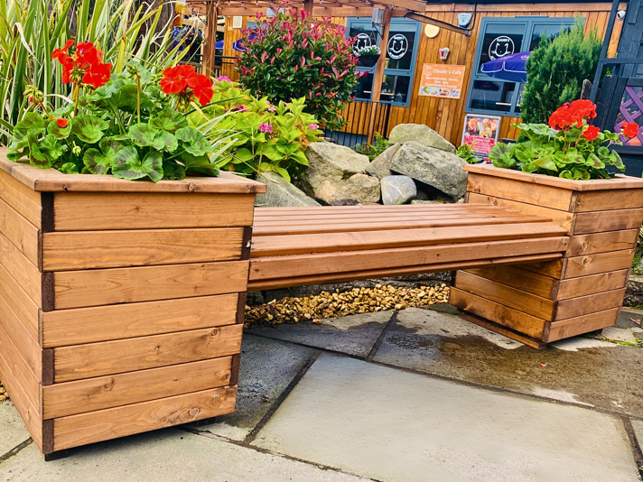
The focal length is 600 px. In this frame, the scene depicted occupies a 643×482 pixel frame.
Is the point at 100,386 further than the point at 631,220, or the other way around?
the point at 631,220

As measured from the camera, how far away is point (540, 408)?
8.07ft

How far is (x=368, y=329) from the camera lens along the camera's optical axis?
322 cm

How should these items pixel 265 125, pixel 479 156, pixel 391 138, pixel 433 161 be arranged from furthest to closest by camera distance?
pixel 479 156 > pixel 391 138 > pixel 433 161 > pixel 265 125

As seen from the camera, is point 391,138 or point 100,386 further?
point 391,138

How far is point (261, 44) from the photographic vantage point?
580 centimetres

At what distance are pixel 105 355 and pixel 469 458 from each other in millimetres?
1221

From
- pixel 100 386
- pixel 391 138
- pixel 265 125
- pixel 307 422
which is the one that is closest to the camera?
pixel 100 386

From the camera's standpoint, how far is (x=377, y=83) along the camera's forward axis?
30.7 ft

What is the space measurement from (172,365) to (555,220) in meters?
2.09

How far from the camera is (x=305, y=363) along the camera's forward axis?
2666 mm

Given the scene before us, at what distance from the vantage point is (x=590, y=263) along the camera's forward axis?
3171mm

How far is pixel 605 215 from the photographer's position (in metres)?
3.14

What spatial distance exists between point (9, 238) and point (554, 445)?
1983 mm

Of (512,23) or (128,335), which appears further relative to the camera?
(512,23)

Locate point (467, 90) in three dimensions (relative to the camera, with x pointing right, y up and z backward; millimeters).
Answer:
(2704, 2787, -11108)

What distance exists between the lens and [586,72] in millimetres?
8177

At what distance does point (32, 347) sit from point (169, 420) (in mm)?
482

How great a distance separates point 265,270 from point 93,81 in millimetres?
778

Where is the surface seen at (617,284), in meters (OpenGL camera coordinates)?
(1.68, -0.25, -3.39)

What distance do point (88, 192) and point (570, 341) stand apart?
274 cm

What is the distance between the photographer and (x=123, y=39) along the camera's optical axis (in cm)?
246

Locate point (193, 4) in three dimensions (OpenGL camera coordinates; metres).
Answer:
(-2.08, 3.85, -9.79)
